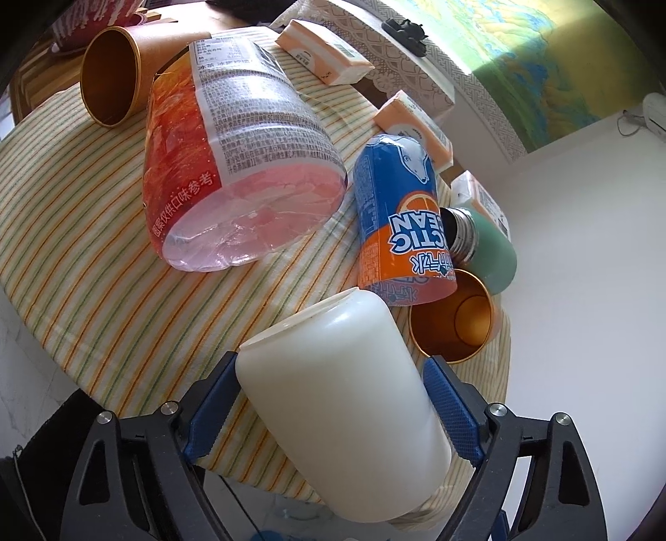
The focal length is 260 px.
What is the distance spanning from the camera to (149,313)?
0.100 meters

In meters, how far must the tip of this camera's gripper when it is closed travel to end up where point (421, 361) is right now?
0.105

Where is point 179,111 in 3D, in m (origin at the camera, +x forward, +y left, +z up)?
(0.060, 0.053, 0.058)

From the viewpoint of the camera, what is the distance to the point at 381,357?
0.279 ft

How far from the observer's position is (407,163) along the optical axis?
0.158 meters

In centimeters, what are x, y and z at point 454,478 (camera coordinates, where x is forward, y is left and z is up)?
(18.5, -12.3, -20.0)

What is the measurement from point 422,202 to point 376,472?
0.149 m

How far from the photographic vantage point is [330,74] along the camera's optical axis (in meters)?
0.227

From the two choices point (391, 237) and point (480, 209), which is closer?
point (391, 237)

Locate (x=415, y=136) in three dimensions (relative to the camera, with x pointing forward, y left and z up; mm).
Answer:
(264, -98, 179)

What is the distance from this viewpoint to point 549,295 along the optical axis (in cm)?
75.3

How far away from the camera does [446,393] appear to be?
8.5 centimetres

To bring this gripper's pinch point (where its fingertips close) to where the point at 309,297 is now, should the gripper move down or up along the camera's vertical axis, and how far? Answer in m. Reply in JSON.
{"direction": "up", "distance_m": 0.026}

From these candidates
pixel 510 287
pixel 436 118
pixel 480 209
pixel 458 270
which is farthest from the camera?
pixel 510 287

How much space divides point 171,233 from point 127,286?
6.1cm

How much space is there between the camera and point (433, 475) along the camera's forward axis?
0.085 m

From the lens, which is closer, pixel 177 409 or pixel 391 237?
pixel 177 409

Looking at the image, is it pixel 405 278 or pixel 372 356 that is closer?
pixel 372 356

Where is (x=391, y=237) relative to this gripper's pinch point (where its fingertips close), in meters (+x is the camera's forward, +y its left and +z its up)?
(0.015, -0.033, 0.061)

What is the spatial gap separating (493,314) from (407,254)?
0.082m

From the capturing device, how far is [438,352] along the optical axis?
194 millimetres

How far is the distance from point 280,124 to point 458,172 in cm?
164.4

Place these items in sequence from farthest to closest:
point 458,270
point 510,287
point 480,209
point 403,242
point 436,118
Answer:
point 510,287
point 436,118
point 480,209
point 458,270
point 403,242

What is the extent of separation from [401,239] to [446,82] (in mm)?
1285

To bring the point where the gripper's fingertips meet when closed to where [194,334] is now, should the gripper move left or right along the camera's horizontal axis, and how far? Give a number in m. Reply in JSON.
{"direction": "left", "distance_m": 0.069}

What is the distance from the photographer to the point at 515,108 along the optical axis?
3.147 ft

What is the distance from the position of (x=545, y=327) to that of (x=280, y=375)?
40.22 inches
